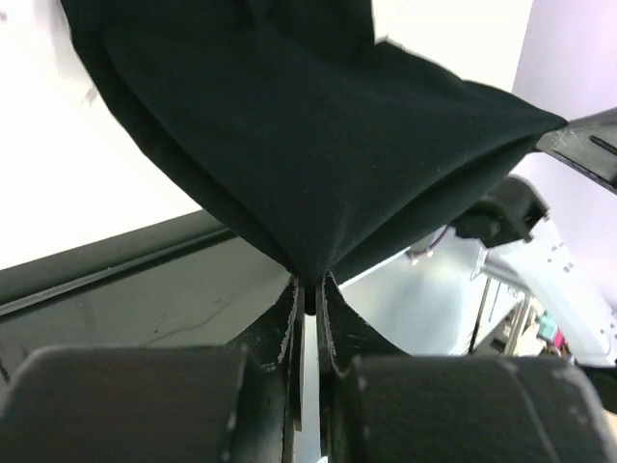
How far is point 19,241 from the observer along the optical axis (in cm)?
23.9

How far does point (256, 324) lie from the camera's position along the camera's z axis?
93mm

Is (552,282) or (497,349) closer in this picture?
(552,282)

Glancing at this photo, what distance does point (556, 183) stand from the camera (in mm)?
700

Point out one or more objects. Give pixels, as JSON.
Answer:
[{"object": "black t-shirt", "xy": [290, 125]}]

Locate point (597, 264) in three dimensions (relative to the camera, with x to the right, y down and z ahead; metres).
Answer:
(0.529, 0.059, 0.697)

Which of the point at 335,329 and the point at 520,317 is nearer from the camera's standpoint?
the point at 335,329

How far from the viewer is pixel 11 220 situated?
9.12 inches

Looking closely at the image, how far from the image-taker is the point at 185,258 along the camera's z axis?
0.324 m

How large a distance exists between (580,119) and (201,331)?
1.200 feet

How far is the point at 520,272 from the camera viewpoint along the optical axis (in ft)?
1.561

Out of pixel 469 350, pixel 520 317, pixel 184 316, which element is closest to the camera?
pixel 184 316

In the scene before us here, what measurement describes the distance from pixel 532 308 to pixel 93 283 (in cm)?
139.7

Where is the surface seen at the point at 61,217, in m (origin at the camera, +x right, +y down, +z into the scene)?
(-0.169, -0.010, 0.250)

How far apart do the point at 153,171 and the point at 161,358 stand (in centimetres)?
27.5

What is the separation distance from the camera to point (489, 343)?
3.923 feet

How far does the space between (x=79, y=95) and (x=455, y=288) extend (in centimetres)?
75.8

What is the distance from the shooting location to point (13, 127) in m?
0.217
